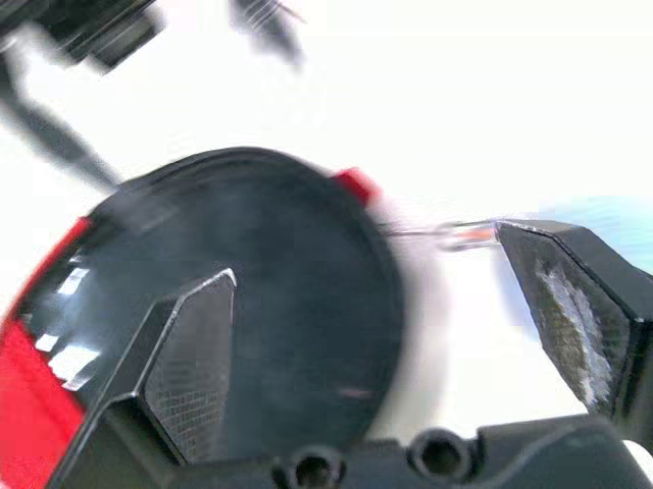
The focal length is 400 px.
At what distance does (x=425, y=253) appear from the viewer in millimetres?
216

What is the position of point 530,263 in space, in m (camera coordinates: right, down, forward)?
(0.045, 0.004, 0.087)

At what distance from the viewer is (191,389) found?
0.07 meters

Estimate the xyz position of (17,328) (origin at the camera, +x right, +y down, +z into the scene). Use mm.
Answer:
(-163, 45, 213)

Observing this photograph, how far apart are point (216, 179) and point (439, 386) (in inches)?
6.36

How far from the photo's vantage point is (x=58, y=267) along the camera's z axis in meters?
0.22

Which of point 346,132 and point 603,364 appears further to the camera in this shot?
point 346,132

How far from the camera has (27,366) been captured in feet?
0.68

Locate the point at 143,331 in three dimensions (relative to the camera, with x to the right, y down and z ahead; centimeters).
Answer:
(-3.2, 1.6, 7.3)

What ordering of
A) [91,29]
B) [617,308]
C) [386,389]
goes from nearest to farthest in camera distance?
[617,308] < [91,29] < [386,389]

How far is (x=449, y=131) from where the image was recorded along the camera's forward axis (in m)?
0.26

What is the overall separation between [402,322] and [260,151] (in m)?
0.12

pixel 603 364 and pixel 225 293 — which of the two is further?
pixel 225 293

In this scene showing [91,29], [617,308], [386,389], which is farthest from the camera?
[386,389]

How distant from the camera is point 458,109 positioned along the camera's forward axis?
26.6 centimetres

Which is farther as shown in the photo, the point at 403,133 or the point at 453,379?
the point at 403,133

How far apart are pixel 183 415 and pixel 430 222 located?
0.595ft

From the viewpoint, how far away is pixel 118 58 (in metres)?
0.15

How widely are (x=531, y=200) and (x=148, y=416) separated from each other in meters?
0.24

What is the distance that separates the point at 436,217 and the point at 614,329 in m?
0.17

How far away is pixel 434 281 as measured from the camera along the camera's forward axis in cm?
20.9

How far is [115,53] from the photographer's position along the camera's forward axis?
0.15 metres

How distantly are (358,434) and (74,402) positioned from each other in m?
0.14
